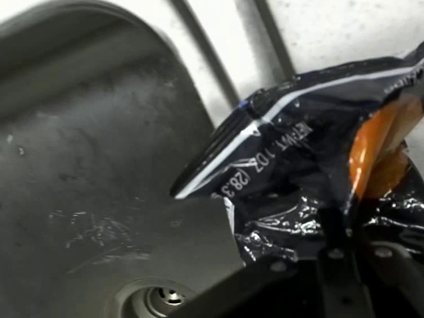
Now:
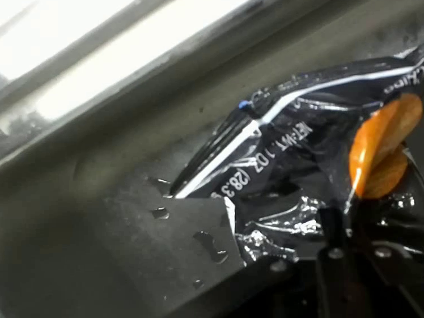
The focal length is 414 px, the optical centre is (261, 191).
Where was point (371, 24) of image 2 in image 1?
[75, 77]
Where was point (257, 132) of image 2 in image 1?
moved
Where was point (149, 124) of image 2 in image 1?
out of view
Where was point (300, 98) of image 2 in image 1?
moved
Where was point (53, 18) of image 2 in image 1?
out of view
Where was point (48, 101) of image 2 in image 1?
out of view
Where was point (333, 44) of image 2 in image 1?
[49, 88]
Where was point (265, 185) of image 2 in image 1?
moved
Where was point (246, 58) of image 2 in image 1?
out of view
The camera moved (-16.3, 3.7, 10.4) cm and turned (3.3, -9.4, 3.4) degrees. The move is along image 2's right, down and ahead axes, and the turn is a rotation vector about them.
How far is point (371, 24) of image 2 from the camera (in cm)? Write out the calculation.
Same point in image 1: (75, 77)
Lens distortion: small
With the camera's turn undone = (75, 77) rotated by (-3.3, 9.4, -3.4) degrees = (148, 116)
Disparity in x = 148 - 371 = -223 px
Pixels from centre = 148 - 261 = -113 px
Depth = (focal length × move right - pixels from centre × move ahead) / disparity = (414 × (-16.3) - (-113) × 10.4) / (-223) = (-6748.2 - (-1175.2)) / (-223) = -5573 / (-223) = 25.0 cm
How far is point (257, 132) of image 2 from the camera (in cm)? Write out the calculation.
Same point in image 1: it moved, so can't triangulate
Depth by eye ≈ 13.8 cm
